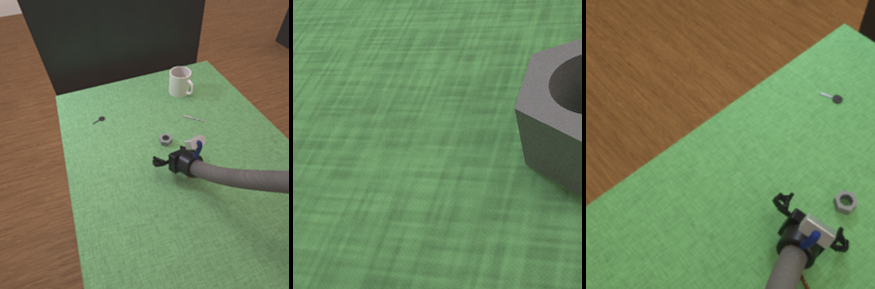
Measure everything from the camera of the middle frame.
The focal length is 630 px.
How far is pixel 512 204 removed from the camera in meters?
0.162

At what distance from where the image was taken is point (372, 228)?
0.167m

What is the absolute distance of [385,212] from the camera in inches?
6.68

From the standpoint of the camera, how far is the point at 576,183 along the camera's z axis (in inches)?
6.17

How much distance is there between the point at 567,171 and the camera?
0.513ft
